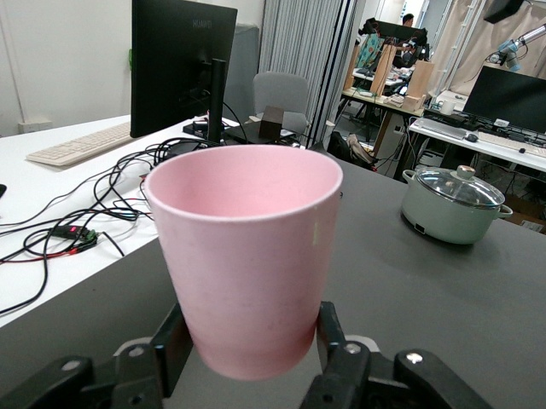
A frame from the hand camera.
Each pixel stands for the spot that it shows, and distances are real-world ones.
Prompt: For the log: distance between the spot at pixel (247, 379) and the spot at pixel (77, 74)? Round it. Don't use digits.
Response: Two hundred fifty-three centimetres

Prompt: distance camera the spot at pixel (24, 94)
Round it. Don't use digits.
Response: One hundred eighty-nine centimetres

Prompt: So is the spot at pixel (77, 74) further from the camera than 100 centimetres, would you say?
Response: Yes

